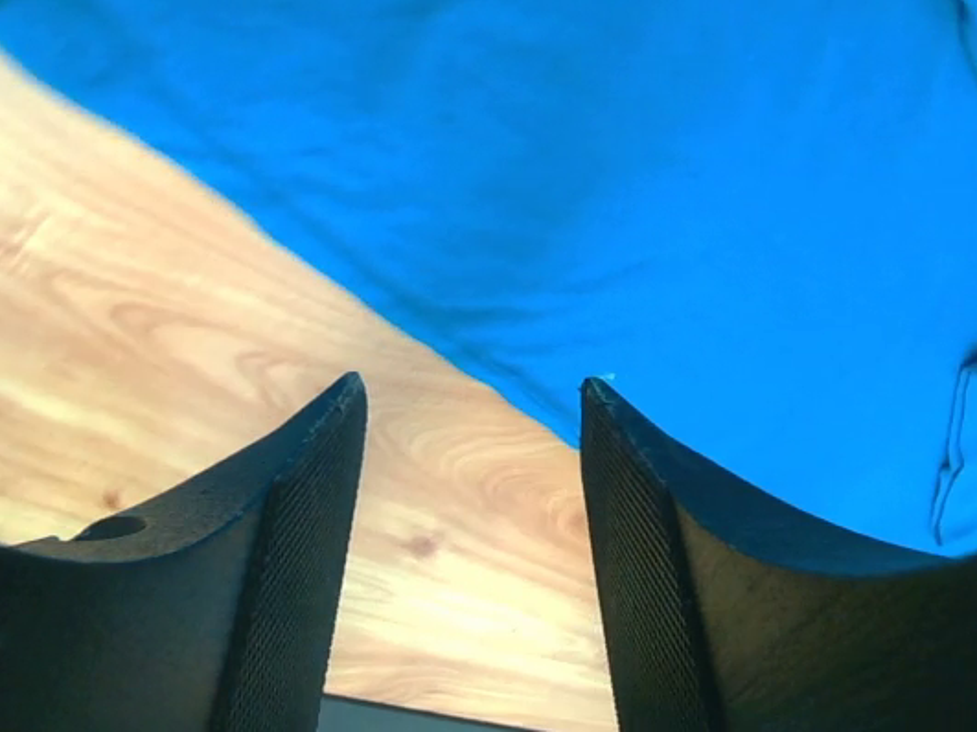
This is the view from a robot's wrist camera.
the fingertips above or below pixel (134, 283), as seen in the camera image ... below
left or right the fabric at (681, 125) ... right
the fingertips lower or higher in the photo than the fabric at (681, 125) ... lower
